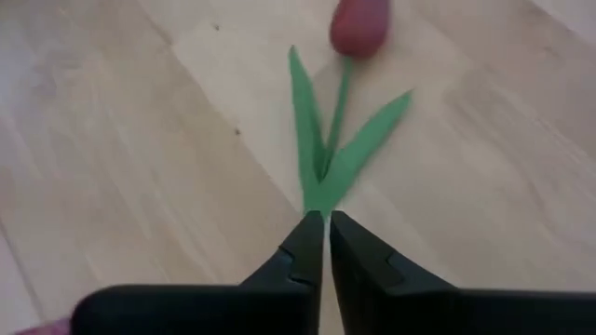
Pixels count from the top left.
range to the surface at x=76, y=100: 0.24 m.
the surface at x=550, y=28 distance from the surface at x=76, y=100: 0.33 m.
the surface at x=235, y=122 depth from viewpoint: 0.20 m.
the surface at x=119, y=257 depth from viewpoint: 0.20 m.
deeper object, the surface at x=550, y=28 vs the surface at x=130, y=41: The surface at x=130, y=41.
